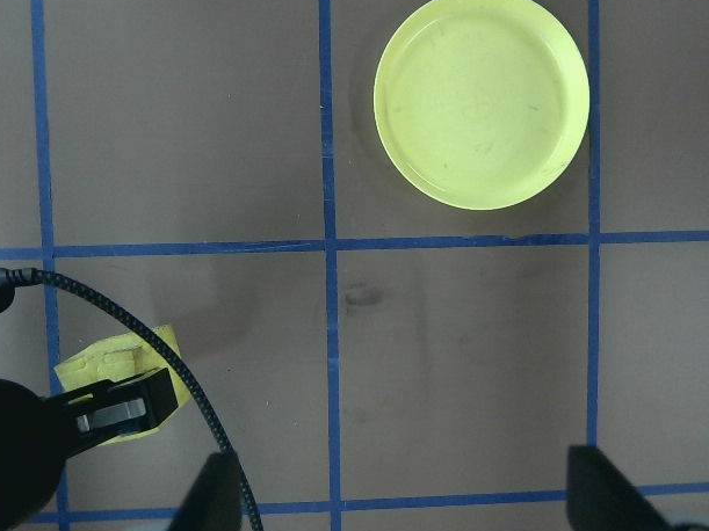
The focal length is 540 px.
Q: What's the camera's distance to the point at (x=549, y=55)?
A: About 46.3 cm from the camera.
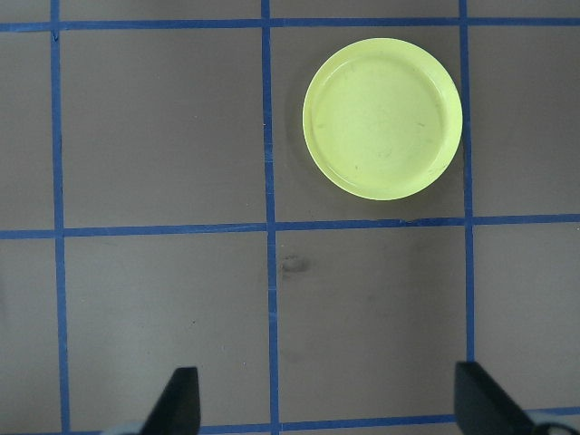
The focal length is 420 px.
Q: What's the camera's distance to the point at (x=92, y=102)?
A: About 48.3 cm from the camera.
